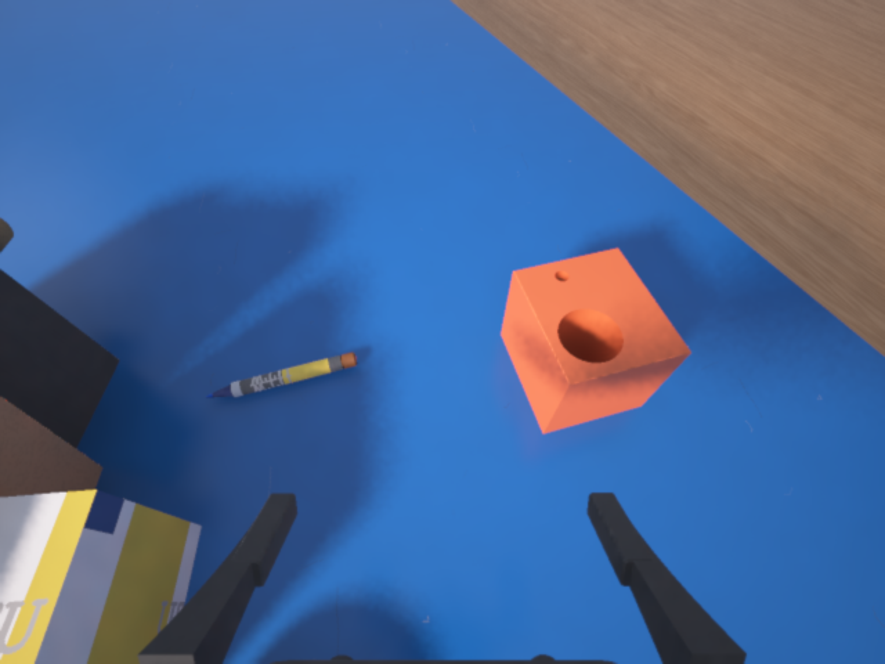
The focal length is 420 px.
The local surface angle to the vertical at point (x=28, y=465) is 13°.
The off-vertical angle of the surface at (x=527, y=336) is 0°.
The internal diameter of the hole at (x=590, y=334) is 32 millimetres.
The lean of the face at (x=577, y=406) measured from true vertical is 0°.
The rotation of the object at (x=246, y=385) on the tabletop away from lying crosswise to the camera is 17°.
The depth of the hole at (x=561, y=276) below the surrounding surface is 6 millimetres.
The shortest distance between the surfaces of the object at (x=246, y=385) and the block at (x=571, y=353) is 97 millimetres.
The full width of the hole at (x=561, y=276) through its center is 8 millimetres.
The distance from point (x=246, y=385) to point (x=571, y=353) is 197 millimetres.
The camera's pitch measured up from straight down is 33°.
